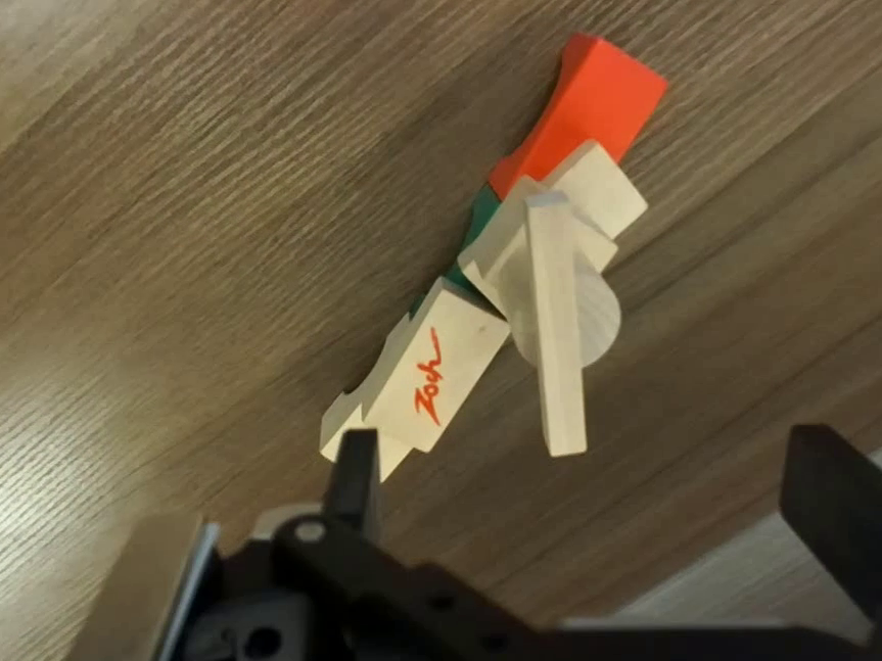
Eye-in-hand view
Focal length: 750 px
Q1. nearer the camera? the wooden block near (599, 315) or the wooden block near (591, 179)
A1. wooden block near (599, 315)

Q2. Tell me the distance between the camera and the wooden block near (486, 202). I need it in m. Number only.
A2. 0.279

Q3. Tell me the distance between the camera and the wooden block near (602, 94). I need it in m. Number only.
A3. 0.250

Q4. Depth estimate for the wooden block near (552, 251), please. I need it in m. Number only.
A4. 0.191

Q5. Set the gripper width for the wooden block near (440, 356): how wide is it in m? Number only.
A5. 0.032

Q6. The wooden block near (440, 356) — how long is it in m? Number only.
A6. 0.060

